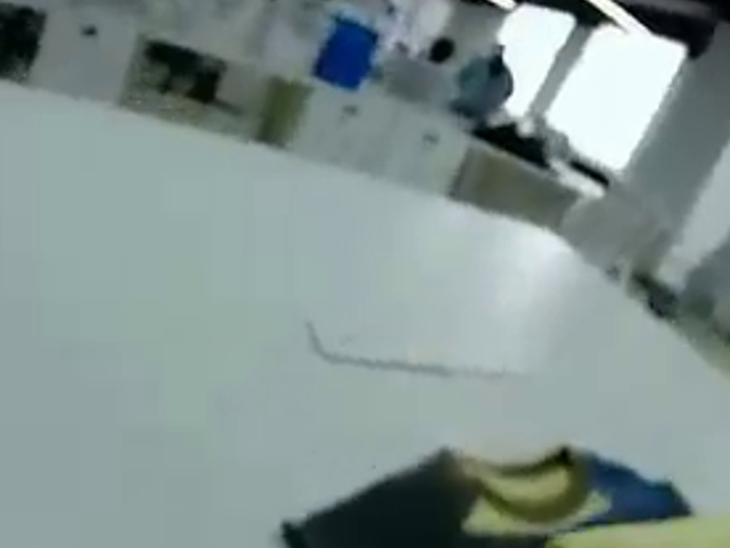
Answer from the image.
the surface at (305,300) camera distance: 0.53 metres
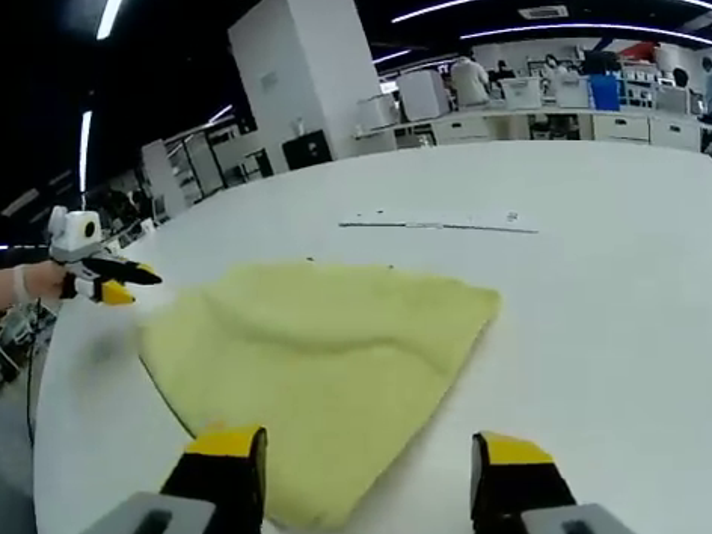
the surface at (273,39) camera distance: 2.44 metres
